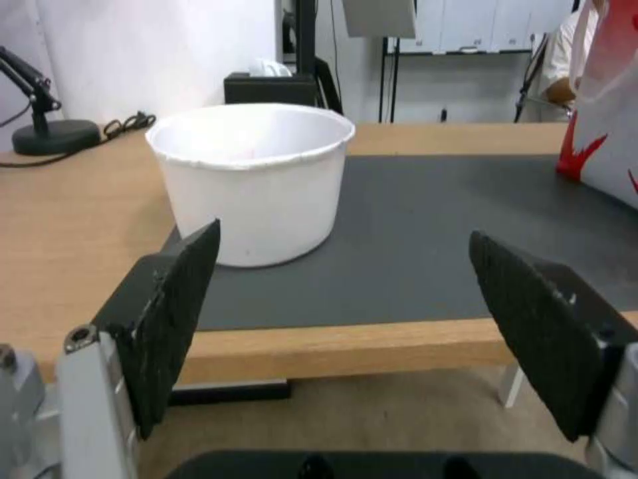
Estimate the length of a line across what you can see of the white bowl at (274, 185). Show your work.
True size: about 18.0 cm
Edge pixels: (165, 185), (339, 185)
Size in the image = 339 - 165 = 174 px
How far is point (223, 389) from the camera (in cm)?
122.4
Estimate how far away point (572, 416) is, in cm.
7.9
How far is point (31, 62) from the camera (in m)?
0.726
